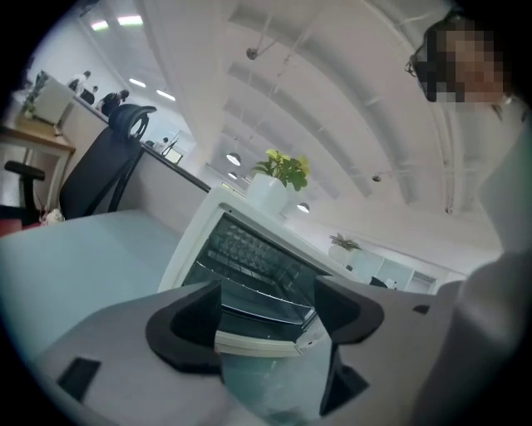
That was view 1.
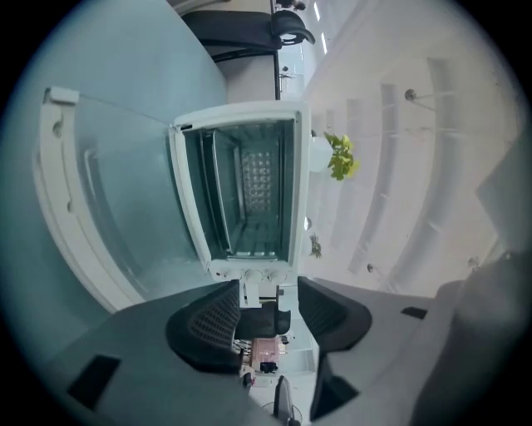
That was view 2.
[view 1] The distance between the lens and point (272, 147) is 149.9 inches.
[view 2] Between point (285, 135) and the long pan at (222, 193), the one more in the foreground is point (285, 135).
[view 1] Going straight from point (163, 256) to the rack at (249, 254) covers 11.0 inches.
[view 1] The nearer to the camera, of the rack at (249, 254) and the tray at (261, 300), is the tray.
